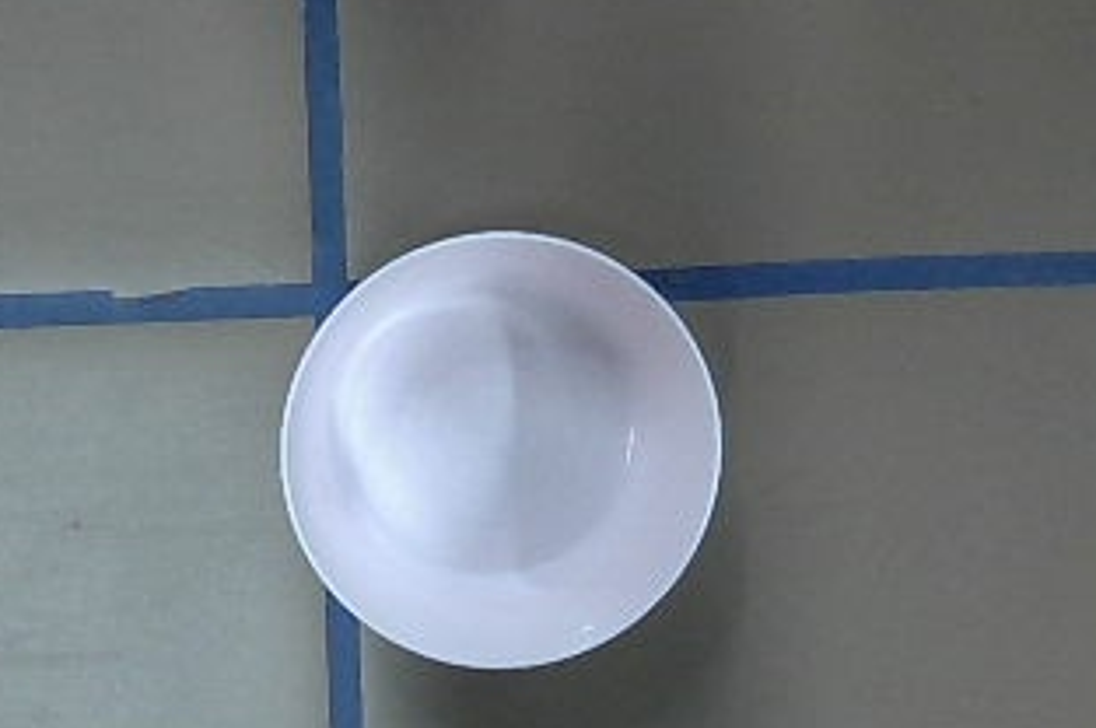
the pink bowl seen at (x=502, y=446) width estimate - 12 cm
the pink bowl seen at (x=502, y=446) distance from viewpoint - 48 cm
